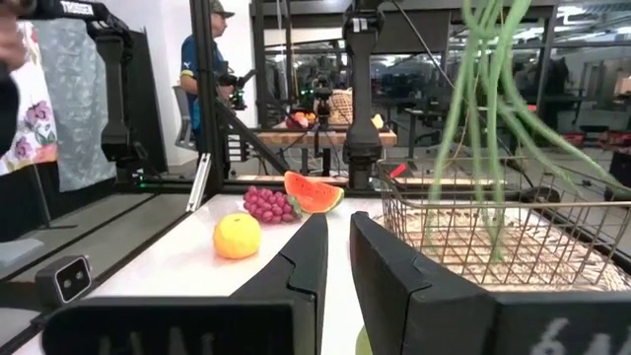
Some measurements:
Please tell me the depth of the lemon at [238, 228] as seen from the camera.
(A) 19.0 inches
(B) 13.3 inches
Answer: (A) 19.0 inches
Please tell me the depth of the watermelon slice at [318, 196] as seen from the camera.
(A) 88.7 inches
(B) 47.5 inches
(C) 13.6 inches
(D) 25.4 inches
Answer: (D) 25.4 inches
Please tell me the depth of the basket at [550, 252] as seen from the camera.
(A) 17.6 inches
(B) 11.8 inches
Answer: (A) 17.6 inches
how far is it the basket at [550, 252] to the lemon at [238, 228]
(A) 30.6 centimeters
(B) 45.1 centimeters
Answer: (B) 45.1 centimeters
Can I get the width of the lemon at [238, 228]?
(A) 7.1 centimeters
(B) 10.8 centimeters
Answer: (A) 7.1 centimeters
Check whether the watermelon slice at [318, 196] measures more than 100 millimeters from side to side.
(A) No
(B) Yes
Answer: (A) No
